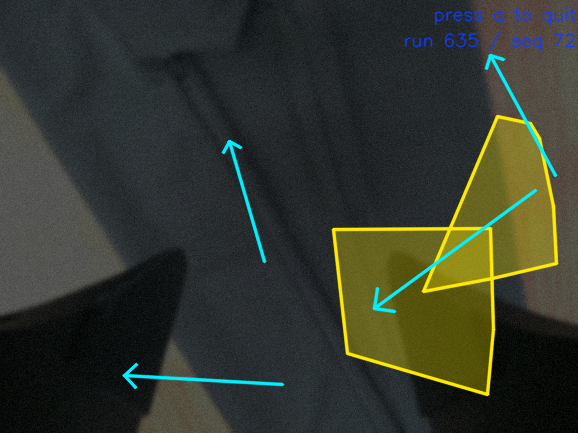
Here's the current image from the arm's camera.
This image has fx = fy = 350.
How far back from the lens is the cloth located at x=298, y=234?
Relative to the camera, the cloth located at x=298, y=234 sits at a depth of 219 millimetres.

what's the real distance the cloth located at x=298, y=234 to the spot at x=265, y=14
Straight-line distance, the cloth located at x=298, y=234 to the spot at x=265, y=14: 122 millimetres.

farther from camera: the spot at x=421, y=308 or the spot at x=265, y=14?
Comparing how far the spot at x=421, y=308 and the spot at x=265, y=14 are from the camera, the farther is the spot at x=265, y=14.

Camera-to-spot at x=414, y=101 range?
The camera is separated from the spot at x=414, y=101 by 192 millimetres.

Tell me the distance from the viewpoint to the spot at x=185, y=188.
Seen from the camera, the spot at x=185, y=188 lies at a depth of 207 millimetres.

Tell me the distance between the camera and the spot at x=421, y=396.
The spot at x=421, y=396 is at a depth of 113 millimetres.

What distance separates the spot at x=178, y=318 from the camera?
Looking through the camera, the spot at x=178, y=318 is about 237 millimetres away.

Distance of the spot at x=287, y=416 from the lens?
The scene depth at the spot at x=287, y=416 is 269 millimetres.

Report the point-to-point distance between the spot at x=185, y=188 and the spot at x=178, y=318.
Measured point to point, the spot at x=185, y=188 and the spot at x=178, y=318 are 92 millimetres apart.

